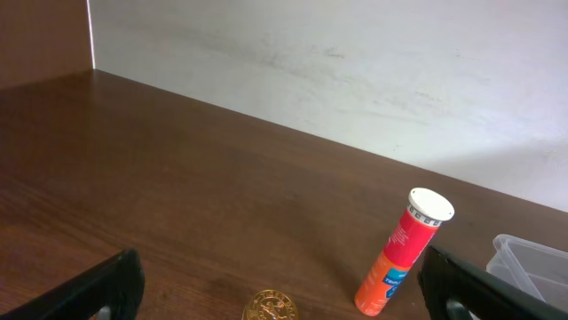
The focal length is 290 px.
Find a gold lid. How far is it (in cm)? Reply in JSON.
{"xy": [271, 306], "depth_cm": 26.1}
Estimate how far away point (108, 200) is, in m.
0.333
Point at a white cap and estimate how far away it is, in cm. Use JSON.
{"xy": [429, 203], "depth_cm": 21.4}
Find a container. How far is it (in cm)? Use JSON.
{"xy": [524, 272], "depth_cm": 23.4}
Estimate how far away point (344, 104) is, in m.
0.588
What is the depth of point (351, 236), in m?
0.374
